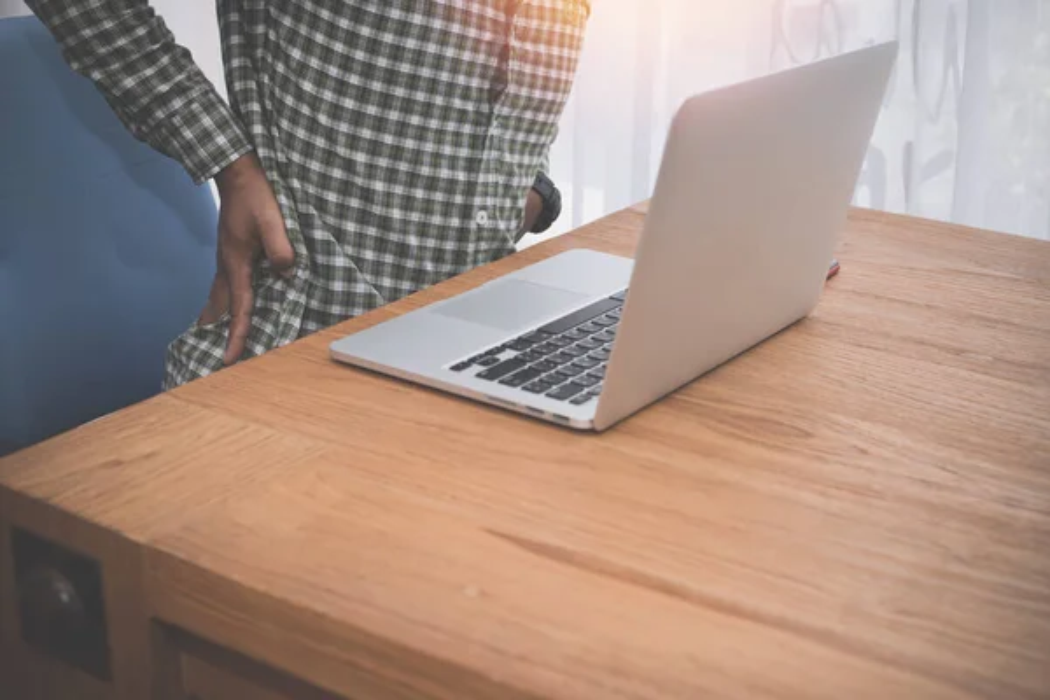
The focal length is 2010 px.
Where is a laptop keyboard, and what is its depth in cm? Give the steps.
Location: (555, 356)
Edge pixels: (455, 371), (615, 335)
Size in pixels = √((615 − 455)² + (371 − 335)²) = 164 px
Real size ≈ 10.9 cm
Depth = focal length × real size ÷ size in pixels = 2010 × 10.9 ÷ 164 = 133.6 cm
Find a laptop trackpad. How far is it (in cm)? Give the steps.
Location: (511, 305)
Edge pixels: (433, 312), (587, 298)
Size in pixels = √((587 − 433)² + (312 − 298)²) = 155 px
Real size ≈ 11.1 cm
Depth = focal length × real size ÷ size in pixels = 2010 × 11.1 ÷ 155 = 143.9 cm
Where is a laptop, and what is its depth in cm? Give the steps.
Location: (678, 273)
Edge pixels: (462, 394), (893, 63)
Size in pixels = √((893 − 462)² + (394 − 63)²) = 543 px
Real size ≈ 36.0 cm
Depth = focal length × real size ÷ size in pixels = 2010 × 36.0 ÷ 543 = 133.3 cm
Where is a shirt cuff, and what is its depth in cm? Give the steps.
Location: (203, 135)
Edge pixels: (172, 111), (235, 160)
Size in pixels = √((235 − 172)² + (160 − 111)²) = 80 px
Real size ≈ 6.4 cm
Depth = focal length × real size ÷ size in pixels = 2010 × 6.4 ÷ 80 = 160.8 cm
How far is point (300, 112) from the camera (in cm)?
166.4
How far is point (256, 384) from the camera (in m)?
1.328
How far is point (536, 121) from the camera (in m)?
1.741
